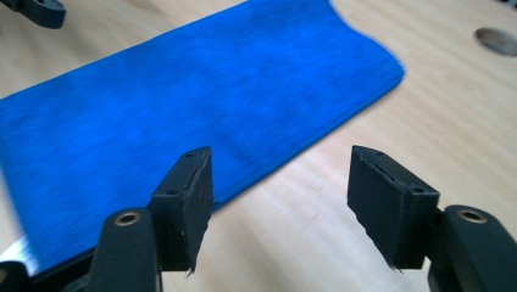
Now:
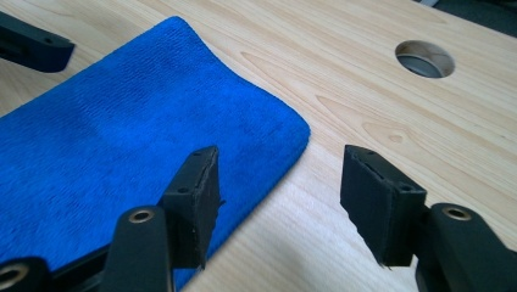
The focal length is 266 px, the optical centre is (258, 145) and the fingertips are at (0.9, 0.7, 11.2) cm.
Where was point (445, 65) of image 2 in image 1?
[514, 51]
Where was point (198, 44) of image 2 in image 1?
[320, 0]
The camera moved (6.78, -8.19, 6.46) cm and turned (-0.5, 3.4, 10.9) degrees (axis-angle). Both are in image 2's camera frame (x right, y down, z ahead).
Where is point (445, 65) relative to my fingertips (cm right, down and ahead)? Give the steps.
Same point in image 1: (514, 51)
Lens distortion: small
Without the rotation = (514, 51) rotated by (0.5, -3.4, -10.9) degrees = (465, 10)
Parallax in y = 10 - 65 = -55 px
Pixels from centre = 10 - 145 = -135 px
Depth = (focal length * move down - pixels from centre * move ahead) / parallax = (266 * (-8.19) - (-135) * 6.46) / (-55) = (-2178.54 - (-872.1)) / (-55) = -1306.44 / (-55) = 23.8 cm
Right of the camera ~ 17.0 cm
Down from the camera ~ -7.3 cm
Offset = (right, down, depth) - fingertips = (17.0, -7.3, 23.8) - (0.9, 0.7, 11.2) = (16.1, -8.0, 12.6) cm
Between the fingers? no
